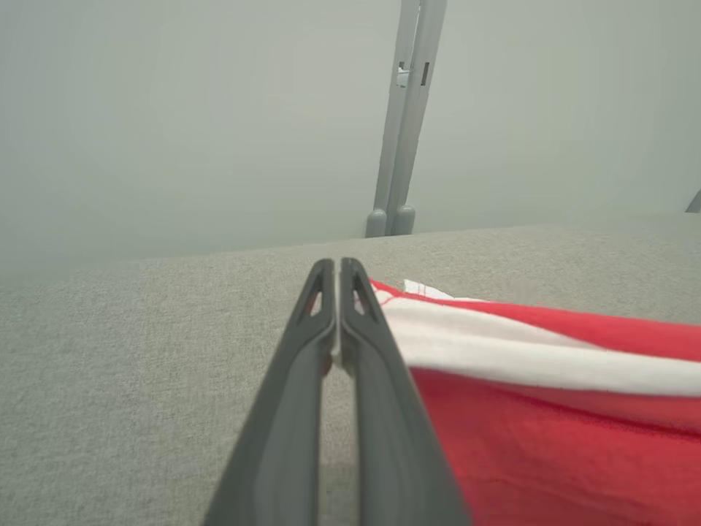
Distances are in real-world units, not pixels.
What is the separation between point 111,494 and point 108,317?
0.14 metres

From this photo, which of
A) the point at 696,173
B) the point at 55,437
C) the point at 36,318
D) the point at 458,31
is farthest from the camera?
the point at 696,173

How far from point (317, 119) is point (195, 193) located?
23.2cm

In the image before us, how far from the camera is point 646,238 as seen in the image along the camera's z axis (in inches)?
18.82

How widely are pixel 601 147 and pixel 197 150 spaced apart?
0.81 meters

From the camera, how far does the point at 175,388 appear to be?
0.705 ft

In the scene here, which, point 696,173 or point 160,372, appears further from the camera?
point 696,173

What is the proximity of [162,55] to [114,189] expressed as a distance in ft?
0.71

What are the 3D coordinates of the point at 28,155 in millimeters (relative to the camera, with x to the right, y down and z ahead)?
(-459, -153, 462)

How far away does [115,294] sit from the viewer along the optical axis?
0.28 m

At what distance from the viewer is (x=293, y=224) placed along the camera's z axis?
65.6 cm

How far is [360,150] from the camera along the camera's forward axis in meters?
0.61

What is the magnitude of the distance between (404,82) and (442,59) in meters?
0.07

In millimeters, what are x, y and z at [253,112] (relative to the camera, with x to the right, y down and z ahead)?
(-146, -228, 521)

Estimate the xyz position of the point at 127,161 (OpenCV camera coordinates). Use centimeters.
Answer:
(-33.5, -15.3, 50.8)

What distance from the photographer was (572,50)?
0.62 m

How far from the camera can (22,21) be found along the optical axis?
1.231ft

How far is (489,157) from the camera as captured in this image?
0.70 metres

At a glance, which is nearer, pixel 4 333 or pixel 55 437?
pixel 55 437

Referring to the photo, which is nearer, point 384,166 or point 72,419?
point 72,419

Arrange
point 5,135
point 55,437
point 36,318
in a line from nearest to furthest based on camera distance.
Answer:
point 55,437, point 36,318, point 5,135

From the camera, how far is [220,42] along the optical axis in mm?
454

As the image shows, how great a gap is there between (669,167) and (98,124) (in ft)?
3.89
